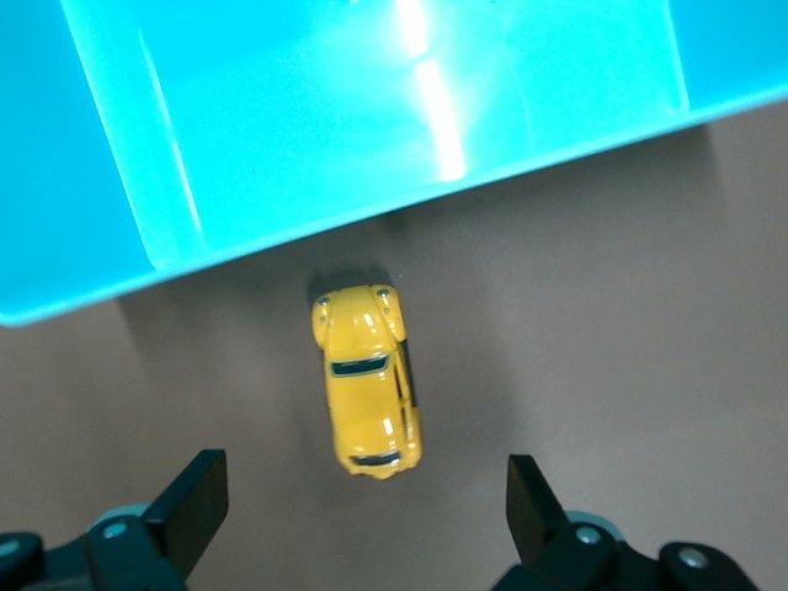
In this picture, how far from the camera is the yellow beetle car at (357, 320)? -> 24.7 centimeters
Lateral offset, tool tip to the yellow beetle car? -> 1.1 centimeters to the left
